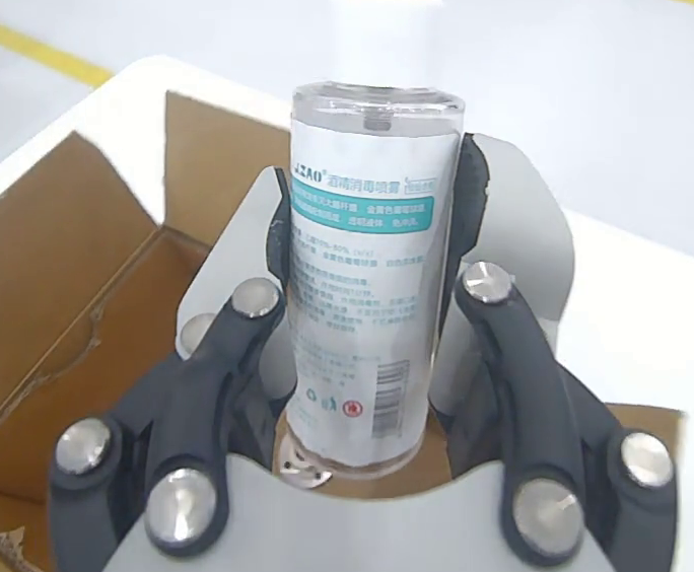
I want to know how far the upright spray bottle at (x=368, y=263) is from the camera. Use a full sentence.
Relative to the camera, the upright spray bottle at (x=368, y=263) sits at a depth of 0.110m.
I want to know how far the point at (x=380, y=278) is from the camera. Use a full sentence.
Relative to the camera, the point at (x=380, y=278) sits at a depth of 0.111m.
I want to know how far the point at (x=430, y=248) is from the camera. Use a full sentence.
Relative to the camera, the point at (x=430, y=248) sits at a depth of 0.112m.
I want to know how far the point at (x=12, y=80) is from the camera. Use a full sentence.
Relative to the camera, the point at (x=12, y=80) sits at a depth of 1.787m.
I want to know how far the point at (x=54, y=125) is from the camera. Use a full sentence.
Relative to the camera, the point at (x=54, y=125) sits at a depth of 0.750m.
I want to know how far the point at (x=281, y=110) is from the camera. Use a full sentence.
Relative to the camera, the point at (x=281, y=110) sits at a depth of 0.704m.
